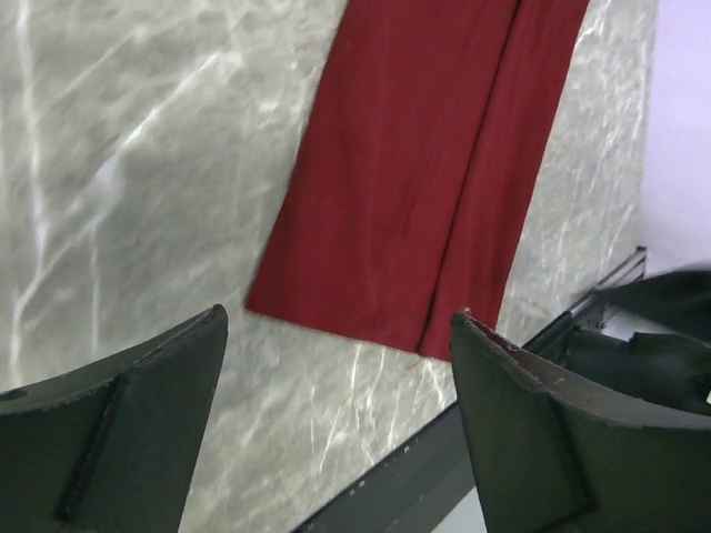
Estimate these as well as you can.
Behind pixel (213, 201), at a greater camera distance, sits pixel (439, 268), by 132 mm.
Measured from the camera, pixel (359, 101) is 274 mm away.
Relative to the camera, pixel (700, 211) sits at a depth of 643 mm.
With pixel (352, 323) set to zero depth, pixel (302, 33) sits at -63 mm.
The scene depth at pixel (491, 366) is 103 mm.
